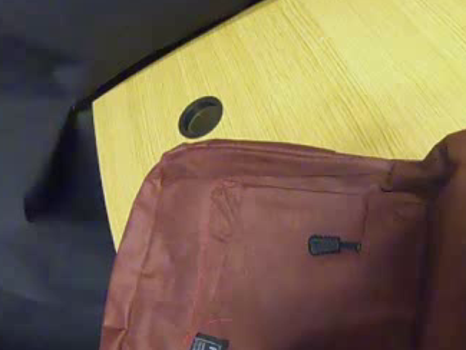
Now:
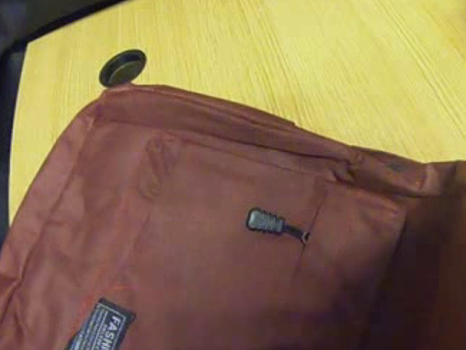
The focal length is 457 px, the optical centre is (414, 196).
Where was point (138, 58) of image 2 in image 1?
[212, 103]
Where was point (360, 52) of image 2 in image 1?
[430, 69]
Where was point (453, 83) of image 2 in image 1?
out of view
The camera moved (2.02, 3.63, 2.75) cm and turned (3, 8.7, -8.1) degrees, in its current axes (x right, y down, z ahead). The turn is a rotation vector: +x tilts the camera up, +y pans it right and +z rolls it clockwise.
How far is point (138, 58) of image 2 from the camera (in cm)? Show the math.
Same point in image 1: (212, 103)
Lens distortion: too large to triangulate
Depth by eye ≈ 40.5 cm
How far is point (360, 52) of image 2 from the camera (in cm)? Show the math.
Same point in image 1: (430, 69)
Lens distortion: too large to triangulate
Depth by eye ≈ 43.1 cm
